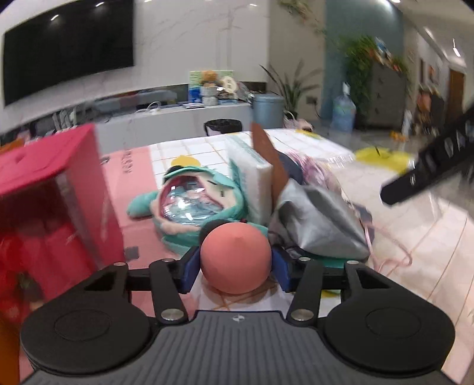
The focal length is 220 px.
- A robot reported the salmon-pink soft ball as the less distant object compared with the teal plush doll. Was that report accurate?
= yes
- Suppose the grey cloth at (320, 219) gets nudged to the right in the picture; would it end up more centred?
= no
- Treating the image as a 2D array with row 0 at the bottom, is the teal plush doll in a higher-numbered row than the salmon-pink soft ball?
= yes
- Compared with the salmon-pink soft ball, does the teal plush doll need the focus ring turned more toward infinity?
= yes
- If you read the image row by row starting at the bottom edge, which of the teal plush doll or the salmon-pink soft ball comes up first?
= the salmon-pink soft ball
